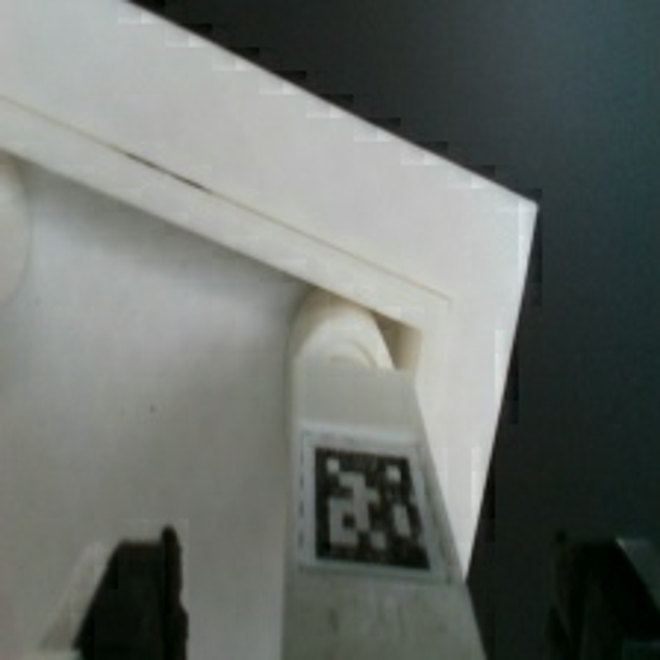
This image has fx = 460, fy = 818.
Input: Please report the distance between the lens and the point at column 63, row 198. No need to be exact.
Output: 0.14 m
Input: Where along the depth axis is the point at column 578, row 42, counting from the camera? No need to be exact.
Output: 0.15 m
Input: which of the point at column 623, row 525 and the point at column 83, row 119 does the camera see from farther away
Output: the point at column 623, row 525
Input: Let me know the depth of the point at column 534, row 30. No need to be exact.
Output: 0.15 m
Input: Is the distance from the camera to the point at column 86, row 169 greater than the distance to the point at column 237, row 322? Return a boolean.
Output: false
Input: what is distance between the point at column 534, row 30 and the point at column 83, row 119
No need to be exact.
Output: 0.13 m
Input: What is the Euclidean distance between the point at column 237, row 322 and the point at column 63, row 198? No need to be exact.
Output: 0.06 m
